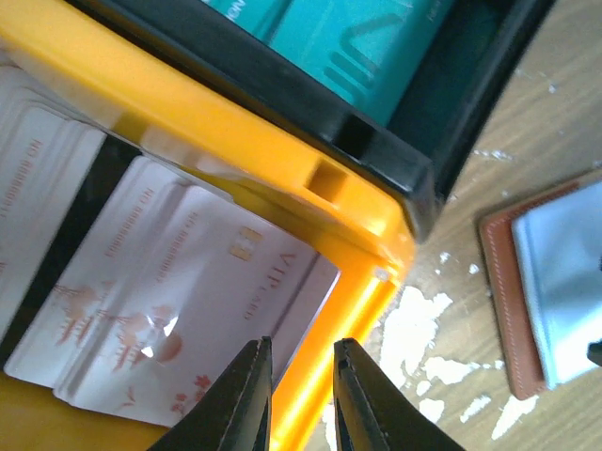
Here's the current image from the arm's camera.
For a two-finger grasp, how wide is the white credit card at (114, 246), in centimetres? Just about 1.6 cm.
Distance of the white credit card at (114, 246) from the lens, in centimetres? Somewhere near 12.5 cm.
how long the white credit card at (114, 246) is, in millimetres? Around 85 mm long.
